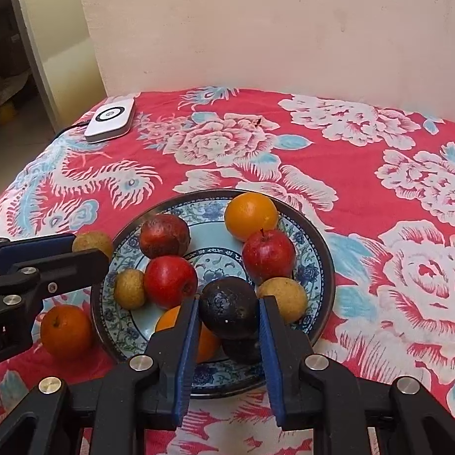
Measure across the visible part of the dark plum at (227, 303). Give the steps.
Actual size ≈ 2.5 cm
Endpoints: (227, 277), (229, 339)
Apparent size = √((229 - 227)² + (339 - 277)²) = 62 px
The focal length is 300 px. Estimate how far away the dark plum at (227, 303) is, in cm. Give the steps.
Distance from the camera = focal length · actual size / apparent size = 300 · 2.5 / 62 = 12.1 cm
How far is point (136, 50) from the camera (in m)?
0.383
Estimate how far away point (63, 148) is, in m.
0.353
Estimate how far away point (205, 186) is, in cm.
26.0
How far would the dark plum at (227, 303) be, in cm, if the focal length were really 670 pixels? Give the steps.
Distance from the camera = focal length · actual size / apparent size = 670 · 2.5 / 62 = 27.0 cm
